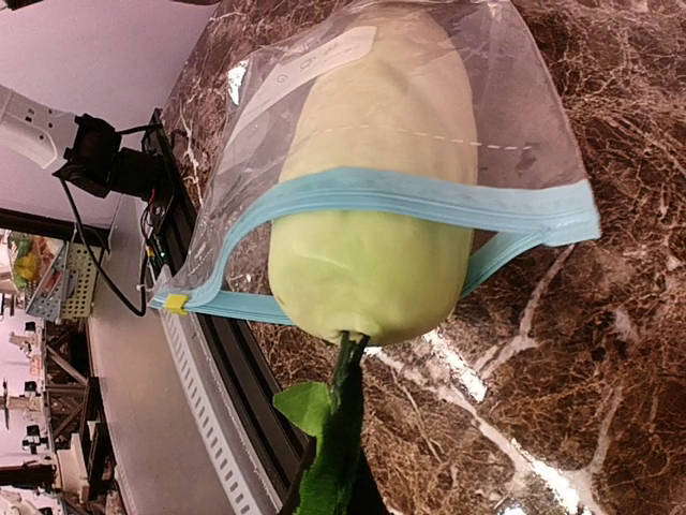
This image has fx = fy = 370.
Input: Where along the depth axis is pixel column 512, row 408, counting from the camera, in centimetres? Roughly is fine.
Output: 13cm.
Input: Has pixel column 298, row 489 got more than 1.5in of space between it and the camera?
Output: Yes.
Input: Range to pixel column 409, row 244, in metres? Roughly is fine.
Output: 0.09m.
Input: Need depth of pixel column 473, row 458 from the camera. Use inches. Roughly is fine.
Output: 5in.
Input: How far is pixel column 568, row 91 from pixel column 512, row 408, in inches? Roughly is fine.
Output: 6in.
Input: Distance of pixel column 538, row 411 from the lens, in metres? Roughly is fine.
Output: 0.12m.
